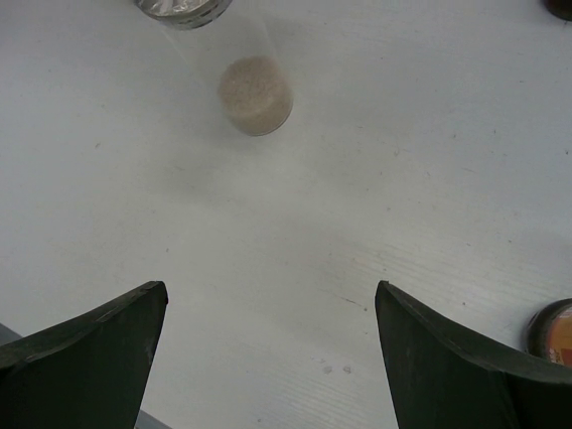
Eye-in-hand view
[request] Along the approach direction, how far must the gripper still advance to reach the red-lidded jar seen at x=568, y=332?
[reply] Roughly 1.8 cm
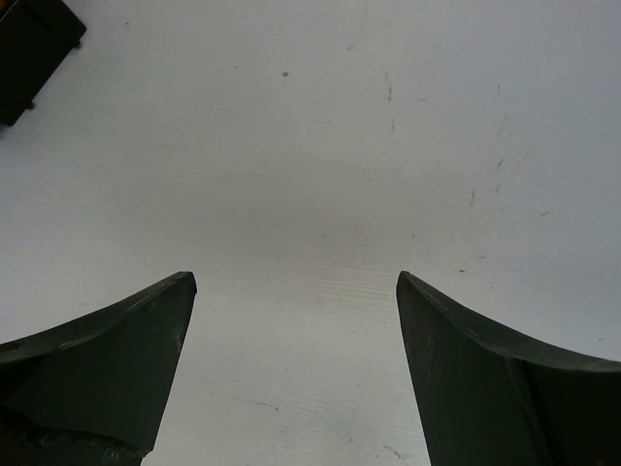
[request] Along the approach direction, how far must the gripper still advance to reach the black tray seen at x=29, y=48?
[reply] Roughly 32.7 cm
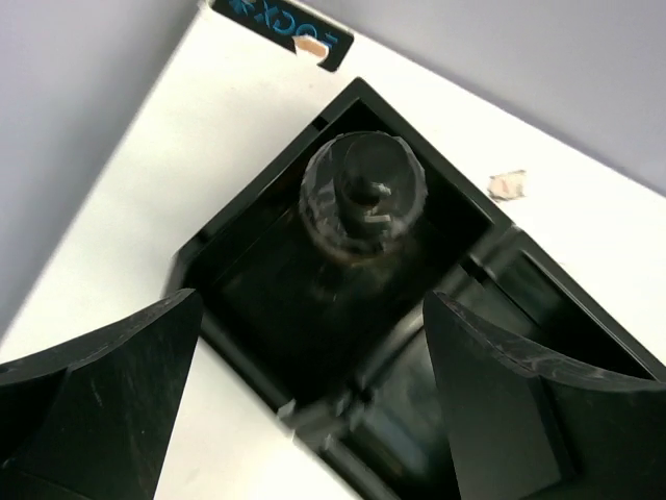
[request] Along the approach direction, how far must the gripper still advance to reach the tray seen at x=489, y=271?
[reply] Roughly 5.5 cm
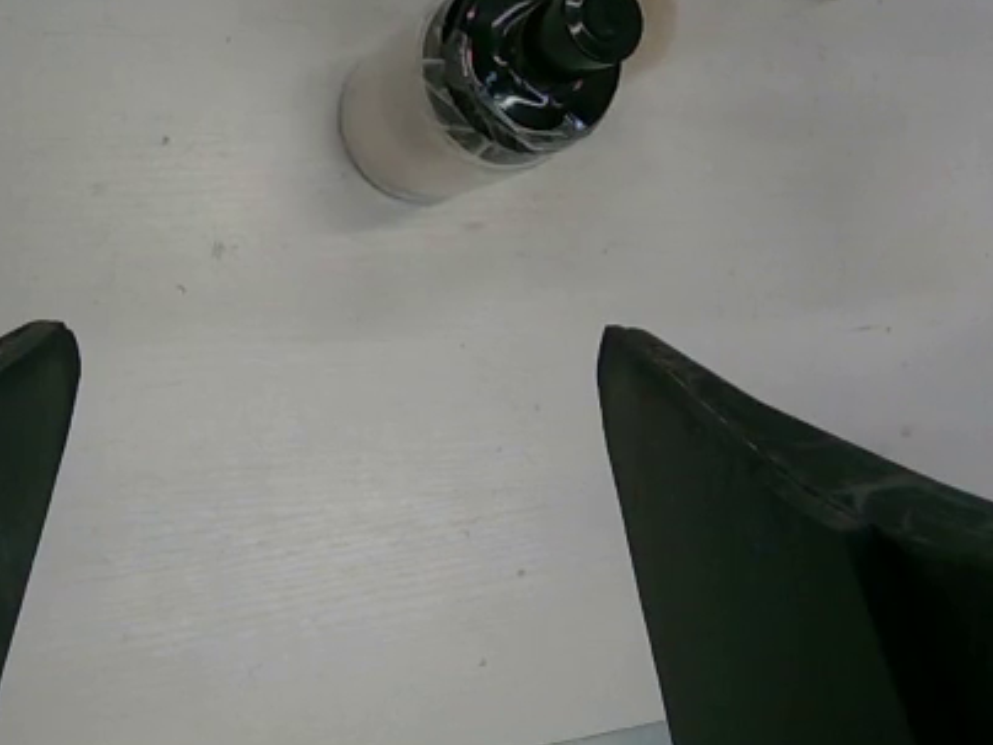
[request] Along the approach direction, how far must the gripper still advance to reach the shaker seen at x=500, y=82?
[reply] Roughly 12.6 cm
